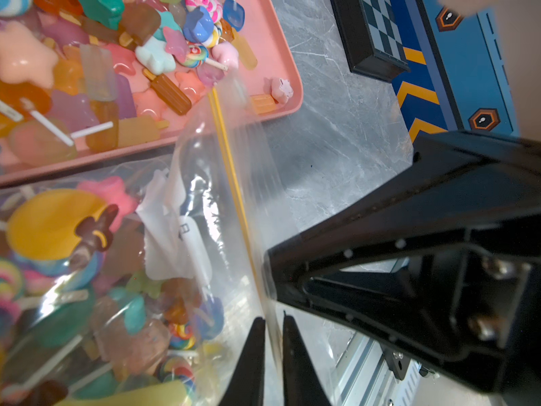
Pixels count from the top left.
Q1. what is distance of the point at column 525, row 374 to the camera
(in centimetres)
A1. 6.6 centimetres from the camera.

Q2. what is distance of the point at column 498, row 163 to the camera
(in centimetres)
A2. 6.8 centimetres from the camera.

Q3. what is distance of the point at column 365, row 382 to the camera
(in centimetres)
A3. 24.5 centimetres from the camera.

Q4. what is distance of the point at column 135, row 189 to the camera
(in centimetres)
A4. 10.6 centimetres from the camera.

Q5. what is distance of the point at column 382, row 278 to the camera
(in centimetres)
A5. 10.0 centimetres from the camera.

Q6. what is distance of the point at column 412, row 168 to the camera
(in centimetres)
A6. 8.7 centimetres from the camera.

